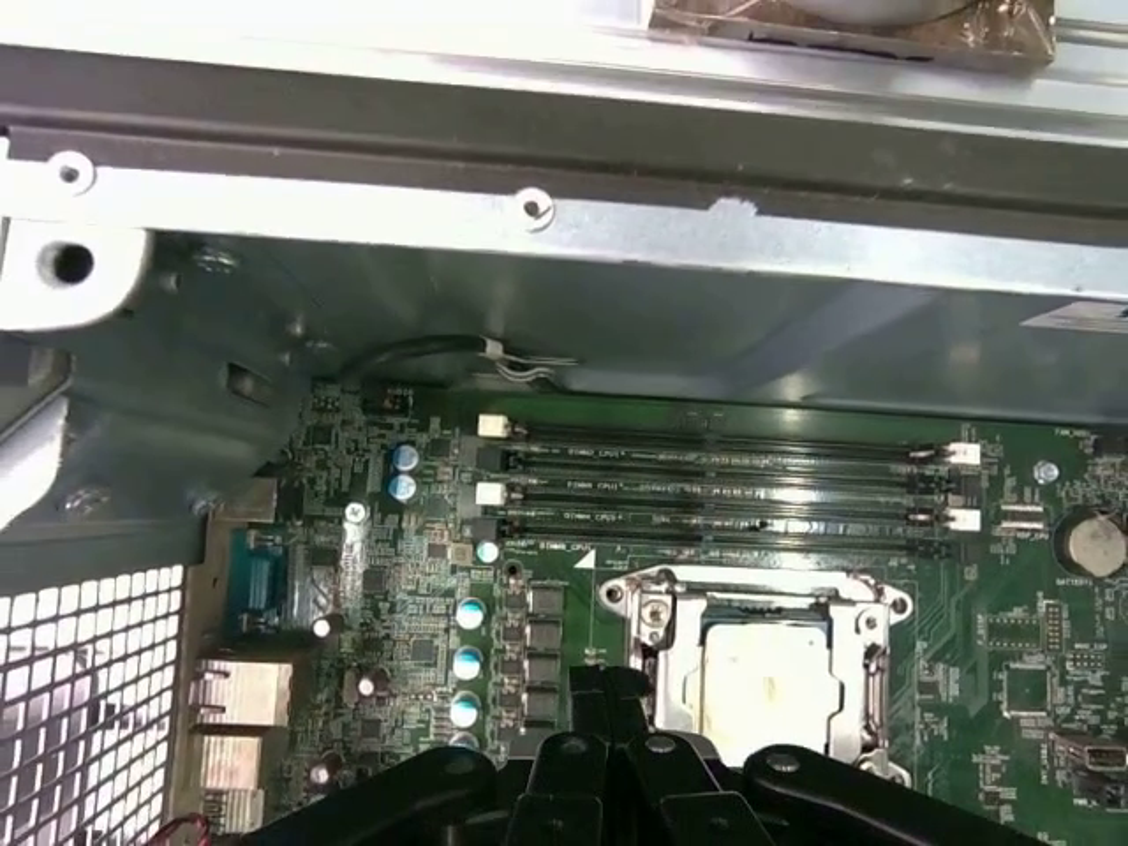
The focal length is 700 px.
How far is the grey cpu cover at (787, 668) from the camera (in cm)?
22.2
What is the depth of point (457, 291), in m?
0.140
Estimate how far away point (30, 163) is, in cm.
7.5
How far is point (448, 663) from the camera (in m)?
0.216
